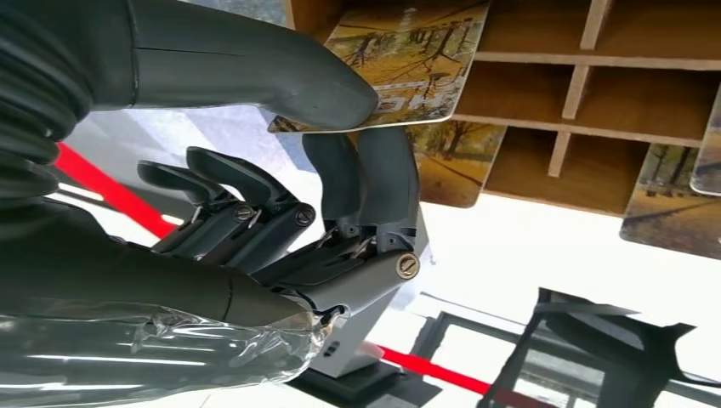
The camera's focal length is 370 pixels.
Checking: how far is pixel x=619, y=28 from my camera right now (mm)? 112 mm.
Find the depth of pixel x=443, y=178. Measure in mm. 158 mm.
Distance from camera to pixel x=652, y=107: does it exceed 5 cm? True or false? True.
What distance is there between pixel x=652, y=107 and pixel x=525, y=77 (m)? 0.044 m.
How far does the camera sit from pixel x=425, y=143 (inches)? 6.5 in.
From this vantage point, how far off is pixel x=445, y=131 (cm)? 16.6 cm.
